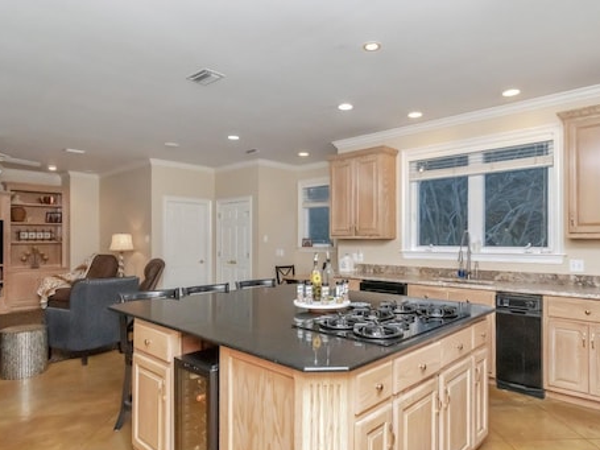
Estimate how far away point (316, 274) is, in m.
2.525
